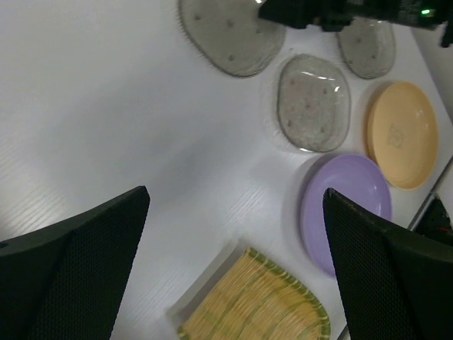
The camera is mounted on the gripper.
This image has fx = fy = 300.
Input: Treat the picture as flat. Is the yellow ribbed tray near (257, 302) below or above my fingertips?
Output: Below
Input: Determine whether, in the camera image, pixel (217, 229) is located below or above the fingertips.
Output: Below
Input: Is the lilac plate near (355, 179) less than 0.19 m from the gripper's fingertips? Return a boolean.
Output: False
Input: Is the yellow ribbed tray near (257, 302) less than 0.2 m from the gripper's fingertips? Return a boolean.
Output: False
